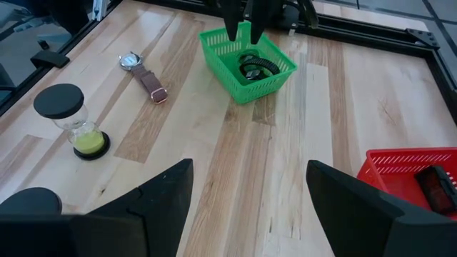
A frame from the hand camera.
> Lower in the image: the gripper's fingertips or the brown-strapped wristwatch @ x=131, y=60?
the gripper's fingertips
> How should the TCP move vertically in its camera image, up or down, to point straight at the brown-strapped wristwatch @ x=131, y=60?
up
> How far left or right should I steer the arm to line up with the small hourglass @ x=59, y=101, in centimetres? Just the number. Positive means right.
-19.1
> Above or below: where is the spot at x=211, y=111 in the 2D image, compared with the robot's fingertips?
above
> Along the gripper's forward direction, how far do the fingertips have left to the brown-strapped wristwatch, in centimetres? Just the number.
34.7
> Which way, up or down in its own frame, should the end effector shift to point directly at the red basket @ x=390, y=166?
down
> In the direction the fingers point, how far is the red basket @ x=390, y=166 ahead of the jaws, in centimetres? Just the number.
18.7
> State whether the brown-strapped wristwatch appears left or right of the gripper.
left
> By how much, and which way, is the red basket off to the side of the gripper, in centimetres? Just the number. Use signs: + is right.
+21.6
